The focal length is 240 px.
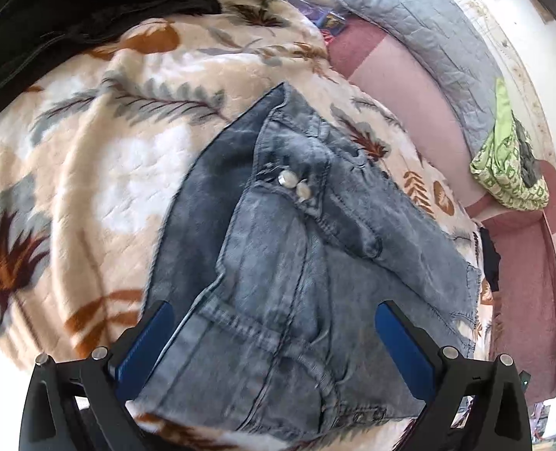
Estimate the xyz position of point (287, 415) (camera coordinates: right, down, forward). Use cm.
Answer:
(0.7, 12.5, 11.9)

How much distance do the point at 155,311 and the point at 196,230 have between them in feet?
0.225

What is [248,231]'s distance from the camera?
16.1cm

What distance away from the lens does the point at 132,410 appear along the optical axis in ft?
0.281

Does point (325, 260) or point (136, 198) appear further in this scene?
point (325, 260)

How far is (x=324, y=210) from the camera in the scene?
20.2 cm

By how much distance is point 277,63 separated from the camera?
0.869 ft

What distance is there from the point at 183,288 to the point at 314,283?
9.1 centimetres

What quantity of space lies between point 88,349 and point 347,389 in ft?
0.599

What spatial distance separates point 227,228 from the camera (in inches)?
6.18

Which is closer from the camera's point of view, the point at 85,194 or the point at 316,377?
the point at 85,194

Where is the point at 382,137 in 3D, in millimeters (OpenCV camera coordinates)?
(203, -173, 405)

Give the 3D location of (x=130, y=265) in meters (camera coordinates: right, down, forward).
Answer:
(-0.090, 0.023, 0.124)

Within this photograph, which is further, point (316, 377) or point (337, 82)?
point (337, 82)

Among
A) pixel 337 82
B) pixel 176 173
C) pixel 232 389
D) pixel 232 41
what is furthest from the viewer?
pixel 337 82

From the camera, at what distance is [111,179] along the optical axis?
13.3cm

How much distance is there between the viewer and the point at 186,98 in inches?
7.30

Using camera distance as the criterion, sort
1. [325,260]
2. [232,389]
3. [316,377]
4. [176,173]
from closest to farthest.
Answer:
[232,389]
[316,377]
[176,173]
[325,260]

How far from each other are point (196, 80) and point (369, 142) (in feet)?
0.958

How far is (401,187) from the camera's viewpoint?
37.2cm

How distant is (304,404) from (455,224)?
0.585 meters

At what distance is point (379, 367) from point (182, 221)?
0.218 meters

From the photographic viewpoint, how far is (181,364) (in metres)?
0.108
